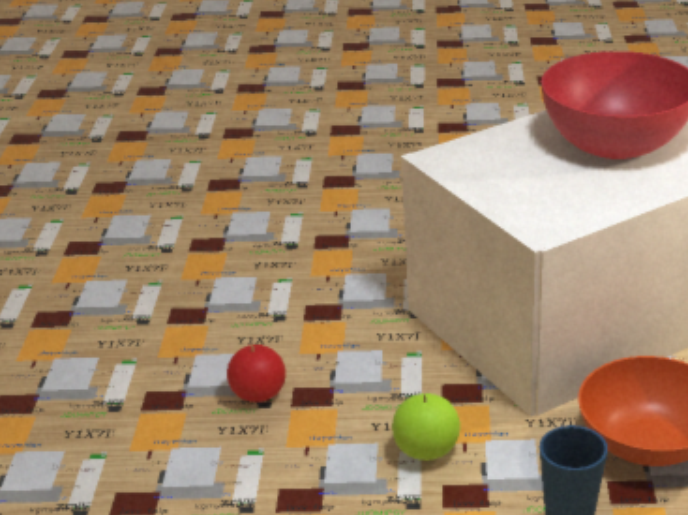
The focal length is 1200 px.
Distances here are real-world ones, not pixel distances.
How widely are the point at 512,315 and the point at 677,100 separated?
1.120ft

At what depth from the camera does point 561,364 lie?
4.352ft

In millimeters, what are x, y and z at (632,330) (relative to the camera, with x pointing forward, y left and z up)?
(1364, -332, -83)

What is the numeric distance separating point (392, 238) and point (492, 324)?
366 mm

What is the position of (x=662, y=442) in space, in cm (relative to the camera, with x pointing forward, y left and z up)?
(128.4, -34.8, -20.2)

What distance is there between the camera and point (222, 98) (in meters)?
2.132

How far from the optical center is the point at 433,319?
1488 mm

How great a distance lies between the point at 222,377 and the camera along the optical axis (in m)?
1.452

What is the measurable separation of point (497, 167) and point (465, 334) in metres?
0.200

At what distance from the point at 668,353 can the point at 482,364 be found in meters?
0.226

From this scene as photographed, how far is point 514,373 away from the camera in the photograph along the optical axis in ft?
4.425

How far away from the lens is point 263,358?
4.518ft

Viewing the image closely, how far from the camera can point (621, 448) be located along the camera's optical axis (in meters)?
1.218

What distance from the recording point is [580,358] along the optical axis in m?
1.339

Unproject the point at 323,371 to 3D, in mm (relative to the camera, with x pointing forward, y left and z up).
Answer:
(1447, 25, -137)

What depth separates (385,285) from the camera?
1.597 meters
